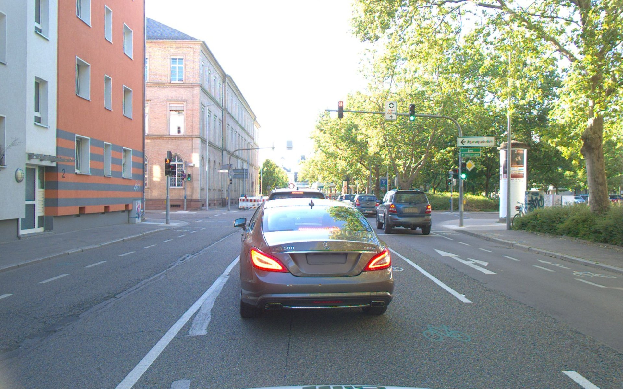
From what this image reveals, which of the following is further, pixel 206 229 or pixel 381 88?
pixel 381 88

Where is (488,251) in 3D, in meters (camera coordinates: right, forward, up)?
(4.95, 15.07, -1.65)

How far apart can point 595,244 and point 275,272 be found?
13.6 metres

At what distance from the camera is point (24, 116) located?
51.3 feet

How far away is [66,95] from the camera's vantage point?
18.3m

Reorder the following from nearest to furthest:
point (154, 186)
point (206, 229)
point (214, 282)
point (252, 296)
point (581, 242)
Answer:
1. point (252, 296)
2. point (214, 282)
3. point (581, 242)
4. point (206, 229)
5. point (154, 186)

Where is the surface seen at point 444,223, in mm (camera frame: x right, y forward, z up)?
(6903, 28206, -1674)

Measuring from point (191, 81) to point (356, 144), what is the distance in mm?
27848

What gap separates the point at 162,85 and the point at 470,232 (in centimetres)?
3096

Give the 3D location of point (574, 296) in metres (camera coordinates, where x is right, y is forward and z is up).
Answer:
(4.06, 8.24, -1.58)

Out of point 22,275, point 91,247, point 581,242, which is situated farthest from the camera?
point 581,242

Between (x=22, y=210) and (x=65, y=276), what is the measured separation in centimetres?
688

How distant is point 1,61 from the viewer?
1467 cm

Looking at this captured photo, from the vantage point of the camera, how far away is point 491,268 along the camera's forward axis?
1137cm

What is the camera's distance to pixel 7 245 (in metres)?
14.4

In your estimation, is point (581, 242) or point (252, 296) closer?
point (252, 296)

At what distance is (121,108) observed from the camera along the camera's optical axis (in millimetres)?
23875

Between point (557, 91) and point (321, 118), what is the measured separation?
54.7m

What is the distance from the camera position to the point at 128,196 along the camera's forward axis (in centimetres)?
2492

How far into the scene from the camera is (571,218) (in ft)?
58.4

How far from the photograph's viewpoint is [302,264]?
5628 mm

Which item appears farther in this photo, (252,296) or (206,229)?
(206,229)

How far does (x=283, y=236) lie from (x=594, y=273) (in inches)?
323
